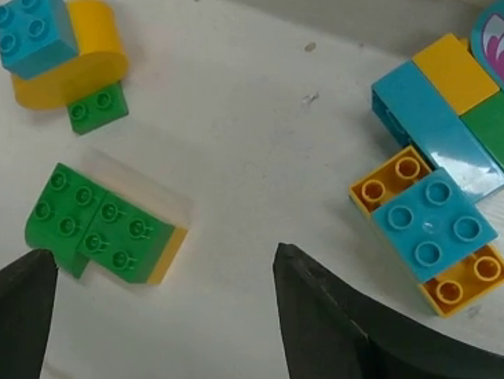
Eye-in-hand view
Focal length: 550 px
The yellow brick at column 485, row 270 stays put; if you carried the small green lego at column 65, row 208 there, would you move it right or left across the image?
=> right
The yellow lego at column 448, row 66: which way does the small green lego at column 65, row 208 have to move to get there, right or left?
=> right
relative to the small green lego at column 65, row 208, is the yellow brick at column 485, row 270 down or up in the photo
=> down
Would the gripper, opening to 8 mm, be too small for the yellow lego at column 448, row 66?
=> yes
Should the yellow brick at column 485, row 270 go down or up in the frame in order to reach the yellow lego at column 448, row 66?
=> up
